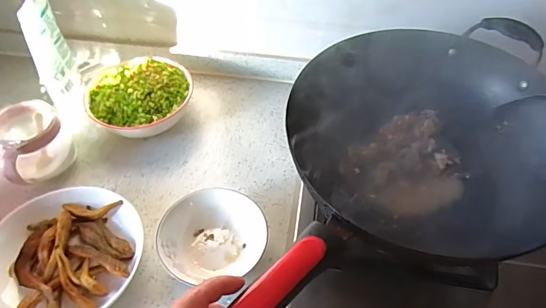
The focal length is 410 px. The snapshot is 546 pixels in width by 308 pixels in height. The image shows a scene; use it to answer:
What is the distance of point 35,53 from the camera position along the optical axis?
609 millimetres

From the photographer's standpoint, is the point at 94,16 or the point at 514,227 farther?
the point at 94,16

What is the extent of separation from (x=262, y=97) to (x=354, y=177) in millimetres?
269

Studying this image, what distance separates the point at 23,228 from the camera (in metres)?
0.54

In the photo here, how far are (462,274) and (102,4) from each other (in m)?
0.73

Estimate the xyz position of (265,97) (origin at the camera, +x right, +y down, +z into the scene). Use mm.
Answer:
(-14, -103, 744)

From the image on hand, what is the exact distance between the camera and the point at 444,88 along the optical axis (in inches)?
23.02

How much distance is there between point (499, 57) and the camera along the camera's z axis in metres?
0.55

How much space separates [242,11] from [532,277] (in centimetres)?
60.9

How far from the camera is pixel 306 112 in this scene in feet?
1.49

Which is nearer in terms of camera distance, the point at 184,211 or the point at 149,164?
the point at 184,211

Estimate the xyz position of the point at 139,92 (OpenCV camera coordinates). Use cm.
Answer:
(-21.2, -9.7, 64.4)

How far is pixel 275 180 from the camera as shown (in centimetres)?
62.6

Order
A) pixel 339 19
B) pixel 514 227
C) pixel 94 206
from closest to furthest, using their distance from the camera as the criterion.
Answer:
pixel 514 227
pixel 94 206
pixel 339 19

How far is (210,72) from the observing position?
78.1 centimetres

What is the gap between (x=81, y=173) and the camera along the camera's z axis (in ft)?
2.11

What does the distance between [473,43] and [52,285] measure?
63.2 centimetres

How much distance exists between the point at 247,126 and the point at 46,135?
304 millimetres

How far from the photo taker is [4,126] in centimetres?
59.0

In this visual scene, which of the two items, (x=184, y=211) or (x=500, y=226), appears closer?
(x=500, y=226)

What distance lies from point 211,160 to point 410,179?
0.30 meters

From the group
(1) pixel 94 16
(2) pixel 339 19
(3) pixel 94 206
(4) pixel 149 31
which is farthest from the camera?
(4) pixel 149 31

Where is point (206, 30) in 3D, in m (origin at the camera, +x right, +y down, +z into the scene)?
(-0.119, -0.220, 0.726)
